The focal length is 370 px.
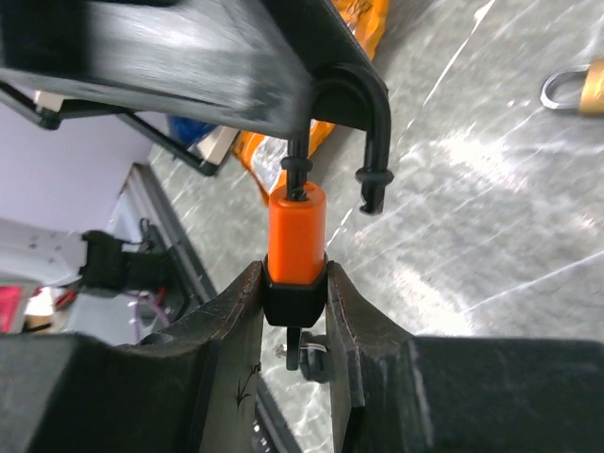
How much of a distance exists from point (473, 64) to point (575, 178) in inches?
5.03

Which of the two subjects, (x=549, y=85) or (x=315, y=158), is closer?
(x=549, y=85)

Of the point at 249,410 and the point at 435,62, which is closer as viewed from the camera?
the point at 249,410

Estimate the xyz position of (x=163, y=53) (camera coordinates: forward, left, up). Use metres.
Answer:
(0.082, 0.032, 0.038)

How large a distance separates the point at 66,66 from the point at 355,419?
0.341 ft

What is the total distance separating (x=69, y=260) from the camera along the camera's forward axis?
0.478 metres

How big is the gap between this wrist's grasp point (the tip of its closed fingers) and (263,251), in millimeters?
309

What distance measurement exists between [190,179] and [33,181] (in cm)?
35.0

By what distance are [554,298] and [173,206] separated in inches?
22.41

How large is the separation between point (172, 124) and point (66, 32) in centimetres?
51.6

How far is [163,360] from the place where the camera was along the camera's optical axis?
45 mm

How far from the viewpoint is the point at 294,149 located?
0.112m

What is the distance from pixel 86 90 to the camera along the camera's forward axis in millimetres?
90

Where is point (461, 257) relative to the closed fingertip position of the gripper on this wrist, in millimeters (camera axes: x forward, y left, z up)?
(140, -124, -7)

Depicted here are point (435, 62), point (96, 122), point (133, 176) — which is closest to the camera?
point (435, 62)

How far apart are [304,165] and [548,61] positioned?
0.845 feet

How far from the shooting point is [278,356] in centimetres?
40.6

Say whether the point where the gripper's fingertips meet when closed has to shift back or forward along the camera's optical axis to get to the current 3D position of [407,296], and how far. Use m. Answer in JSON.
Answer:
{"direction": "forward", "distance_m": 0.165}

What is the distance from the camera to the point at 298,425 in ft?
1.221

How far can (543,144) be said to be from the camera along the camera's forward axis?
0.863 ft

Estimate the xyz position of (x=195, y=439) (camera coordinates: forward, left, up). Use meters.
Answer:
(0.065, 0.020, -0.038)

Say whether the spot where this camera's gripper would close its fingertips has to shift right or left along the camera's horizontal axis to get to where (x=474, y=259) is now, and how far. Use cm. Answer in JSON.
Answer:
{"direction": "right", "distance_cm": 13.2}

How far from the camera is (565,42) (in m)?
0.264

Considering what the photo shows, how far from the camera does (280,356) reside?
1.327 ft

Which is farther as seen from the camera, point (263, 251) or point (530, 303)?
point (263, 251)

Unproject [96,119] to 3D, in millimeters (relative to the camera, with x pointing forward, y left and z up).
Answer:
(703, 406, 201)

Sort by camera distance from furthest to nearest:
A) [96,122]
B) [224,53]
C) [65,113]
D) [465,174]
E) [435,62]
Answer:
[96,122], [65,113], [435,62], [465,174], [224,53]
